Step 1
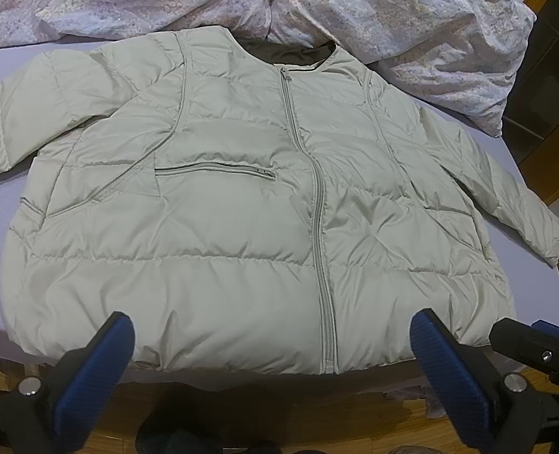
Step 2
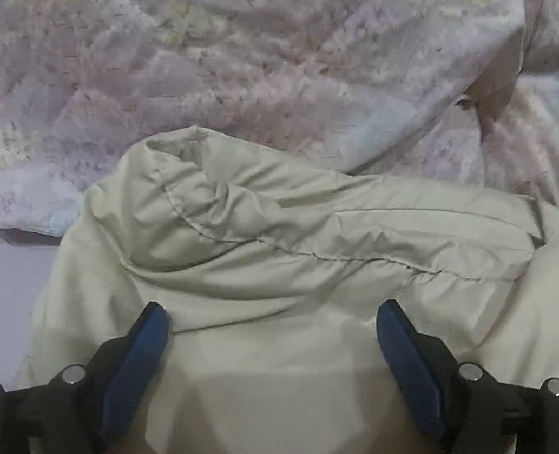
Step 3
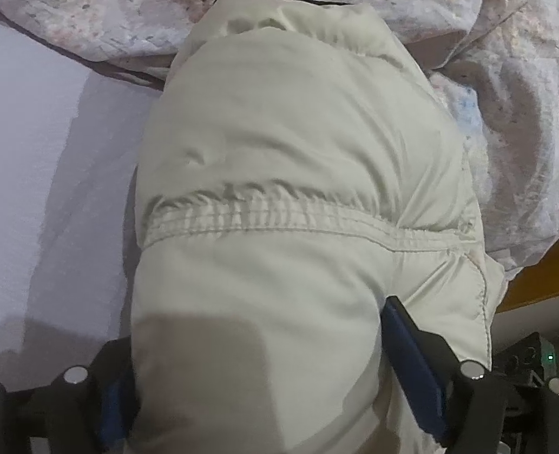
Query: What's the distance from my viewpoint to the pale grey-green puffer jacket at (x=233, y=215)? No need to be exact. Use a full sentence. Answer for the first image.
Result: The distance between the camera and the pale grey-green puffer jacket at (x=233, y=215) comes out to 290 mm.
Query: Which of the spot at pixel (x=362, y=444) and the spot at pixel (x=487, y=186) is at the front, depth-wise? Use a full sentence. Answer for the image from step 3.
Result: Of the two, the spot at pixel (x=362, y=444) and the spot at pixel (x=487, y=186), the one nearest the camera is the spot at pixel (x=362, y=444).
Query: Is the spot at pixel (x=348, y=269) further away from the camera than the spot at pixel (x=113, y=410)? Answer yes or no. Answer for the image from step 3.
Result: yes
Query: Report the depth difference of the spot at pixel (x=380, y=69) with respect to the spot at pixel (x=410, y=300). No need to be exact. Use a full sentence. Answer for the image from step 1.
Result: The range offset of the spot at pixel (x=380, y=69) beyond the spot at pixel (x=410, y=300) is 298 mm.
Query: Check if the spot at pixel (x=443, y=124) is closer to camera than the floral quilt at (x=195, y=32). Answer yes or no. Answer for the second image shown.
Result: no
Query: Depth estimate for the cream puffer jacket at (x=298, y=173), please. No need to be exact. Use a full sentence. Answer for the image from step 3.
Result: The estimated depth of the cream puffer jacket at (x=298, y=173) from the camera is 90 mm.
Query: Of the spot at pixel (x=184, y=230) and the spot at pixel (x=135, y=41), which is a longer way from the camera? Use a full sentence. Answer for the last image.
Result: As for the spot at pixel (x=184, y=230) and the spot at pixel (x=135, y=41), the farther away is the spot at pixel (x=135, y=41).
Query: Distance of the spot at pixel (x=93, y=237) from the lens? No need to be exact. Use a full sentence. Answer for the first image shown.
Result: Seen from the camera, the spot at pixel (x=93, y=237) lies at a depth of 263 mm.
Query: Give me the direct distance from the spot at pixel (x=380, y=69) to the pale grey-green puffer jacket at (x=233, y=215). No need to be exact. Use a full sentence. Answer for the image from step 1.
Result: Measured in 3D, the distance from the spot at pixel (x=380, y=69) to the pale grey-green puffer jacket at (x=233, y=215) is 480 mm.
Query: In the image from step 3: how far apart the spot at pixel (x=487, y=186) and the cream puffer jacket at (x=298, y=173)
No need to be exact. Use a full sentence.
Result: The direct distance between the spot at pixel (x=487, y=186) and the cream puffer jacket at (x=298, y=173) works out to 337 mm.
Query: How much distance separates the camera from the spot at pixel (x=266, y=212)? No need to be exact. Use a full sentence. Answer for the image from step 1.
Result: Measured from the camera, the spot at pixel (x=266, y=212) is 300 mm away.
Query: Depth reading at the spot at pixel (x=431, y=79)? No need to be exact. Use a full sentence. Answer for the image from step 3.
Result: The depth of the spot at pixel (x=431, y=79) is 257 mm.
